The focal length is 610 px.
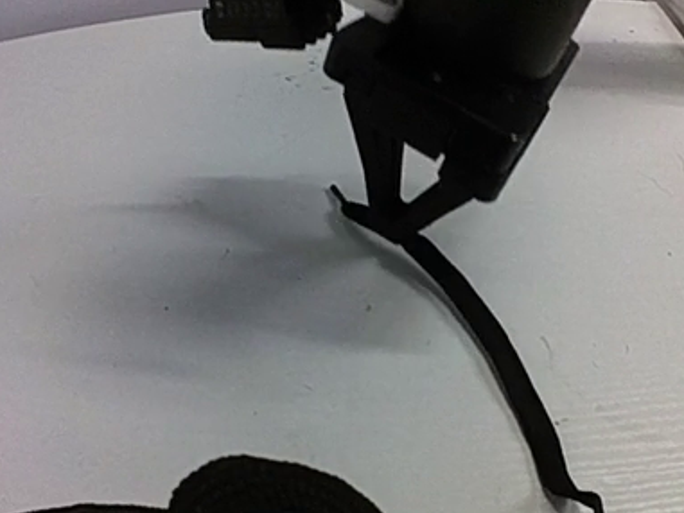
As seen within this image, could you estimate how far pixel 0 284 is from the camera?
0.960ft

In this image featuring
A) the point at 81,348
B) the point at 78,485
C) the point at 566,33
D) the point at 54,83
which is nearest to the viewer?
the point at 566,33

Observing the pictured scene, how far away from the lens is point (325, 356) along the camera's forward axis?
0.237 m

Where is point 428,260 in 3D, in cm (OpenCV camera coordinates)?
(3.8, 0.2, 26.5)

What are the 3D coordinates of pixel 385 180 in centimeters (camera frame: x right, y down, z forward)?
(1.7, -3.0, 24.1)

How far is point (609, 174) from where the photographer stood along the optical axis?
11.62 inches

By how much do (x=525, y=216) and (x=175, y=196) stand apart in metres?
0.184

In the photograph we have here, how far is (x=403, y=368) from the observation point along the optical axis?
0.228 meters

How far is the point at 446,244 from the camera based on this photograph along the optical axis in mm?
273

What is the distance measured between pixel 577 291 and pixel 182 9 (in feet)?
1.638

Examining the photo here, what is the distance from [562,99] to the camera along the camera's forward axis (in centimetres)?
35.2

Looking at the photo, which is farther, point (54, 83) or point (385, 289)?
point (54, 83)

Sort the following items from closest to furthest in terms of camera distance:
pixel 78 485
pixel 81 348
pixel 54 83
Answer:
pixel 78 485 → pixel 81 348 → pixel 54 83

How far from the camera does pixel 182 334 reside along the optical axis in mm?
254

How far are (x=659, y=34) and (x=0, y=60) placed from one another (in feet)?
2.026

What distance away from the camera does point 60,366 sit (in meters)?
0.248

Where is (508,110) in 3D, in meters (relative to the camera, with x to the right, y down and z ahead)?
(0.050, -0.044, 0.177)

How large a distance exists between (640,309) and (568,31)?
0.123 metres

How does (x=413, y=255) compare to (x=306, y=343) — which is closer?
(x=306, y=343)

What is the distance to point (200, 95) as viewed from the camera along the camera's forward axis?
1.342 feet

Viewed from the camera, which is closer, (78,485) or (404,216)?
(78,485)

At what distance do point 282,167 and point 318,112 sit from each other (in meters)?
0.059

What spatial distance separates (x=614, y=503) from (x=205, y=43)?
44.4cm
